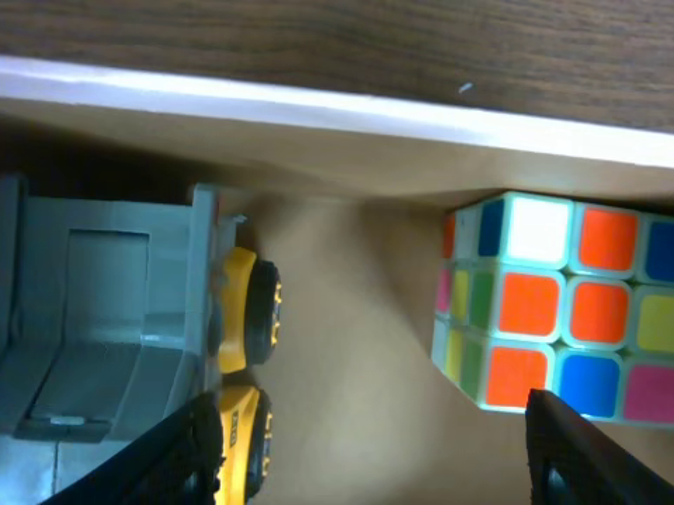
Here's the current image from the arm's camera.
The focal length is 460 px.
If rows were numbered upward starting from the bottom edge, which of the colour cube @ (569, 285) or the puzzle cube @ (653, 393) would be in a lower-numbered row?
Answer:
The puzzle cube
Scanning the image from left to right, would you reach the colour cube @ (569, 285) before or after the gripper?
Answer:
After
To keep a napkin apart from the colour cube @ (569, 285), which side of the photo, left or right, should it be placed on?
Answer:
Left
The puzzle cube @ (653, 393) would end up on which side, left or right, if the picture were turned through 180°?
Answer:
Left
